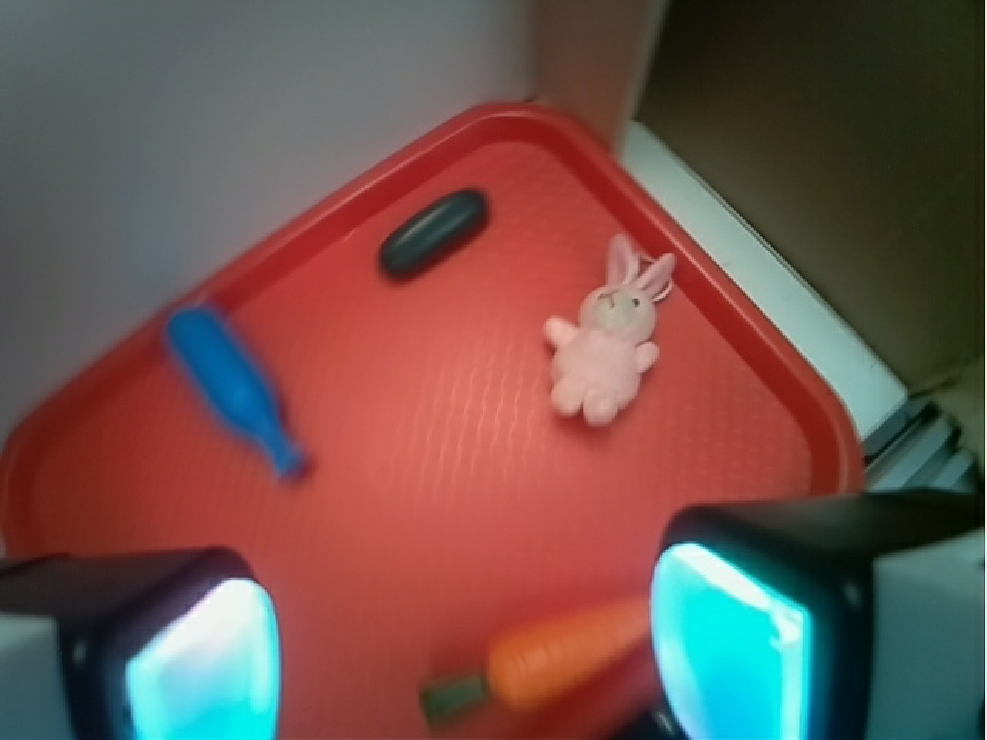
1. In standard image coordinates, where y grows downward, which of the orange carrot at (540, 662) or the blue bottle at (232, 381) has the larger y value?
the orange carrot
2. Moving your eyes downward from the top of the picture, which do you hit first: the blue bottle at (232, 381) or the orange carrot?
the blue bottle
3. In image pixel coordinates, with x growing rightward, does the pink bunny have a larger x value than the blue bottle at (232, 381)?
yes
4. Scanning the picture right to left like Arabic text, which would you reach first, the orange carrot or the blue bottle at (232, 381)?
the orange carrot
